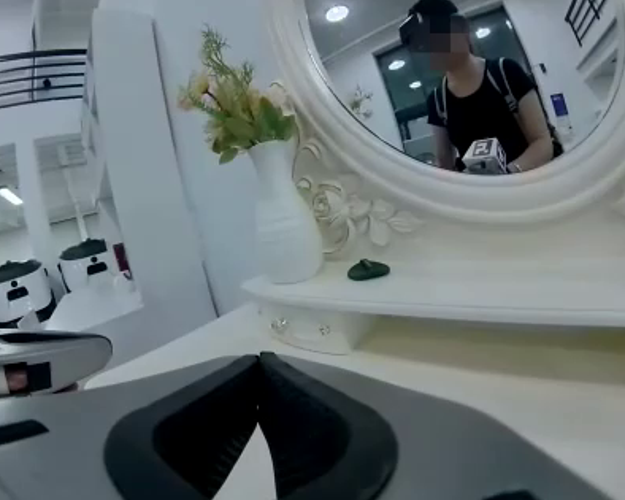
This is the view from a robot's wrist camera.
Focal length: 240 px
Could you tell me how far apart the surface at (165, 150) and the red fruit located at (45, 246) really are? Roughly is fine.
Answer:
There isn't a red fruit in this view.
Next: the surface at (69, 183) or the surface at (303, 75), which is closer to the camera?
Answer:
The surface at (303, 75)
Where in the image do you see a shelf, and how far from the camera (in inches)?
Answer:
(306, 329), 12 inches
